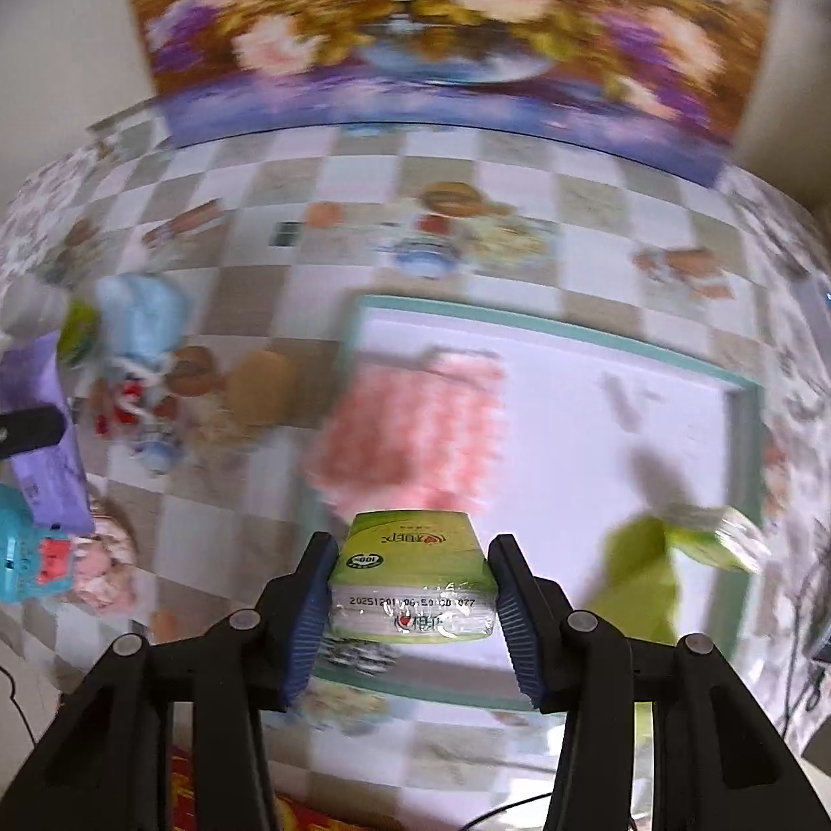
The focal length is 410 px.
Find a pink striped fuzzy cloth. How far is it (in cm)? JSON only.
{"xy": [409, 439], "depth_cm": 21.6}
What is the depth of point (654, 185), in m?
0.28
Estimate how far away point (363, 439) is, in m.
0.21
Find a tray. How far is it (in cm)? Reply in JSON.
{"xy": [617, 427], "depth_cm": 24.5}
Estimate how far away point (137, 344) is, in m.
0.25
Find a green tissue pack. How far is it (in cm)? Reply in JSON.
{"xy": [413, 577], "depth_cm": 9.9}
